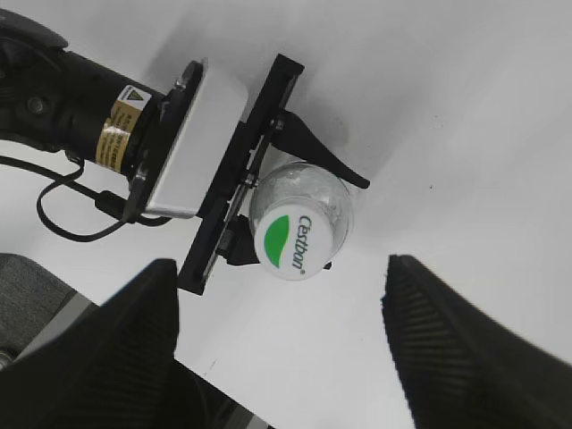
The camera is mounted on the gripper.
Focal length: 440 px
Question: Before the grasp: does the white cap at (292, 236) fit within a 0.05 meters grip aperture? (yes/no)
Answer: Yes

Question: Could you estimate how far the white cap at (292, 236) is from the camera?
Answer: 17.1 centimeters

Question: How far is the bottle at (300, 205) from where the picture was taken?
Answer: 17.4 centimeters

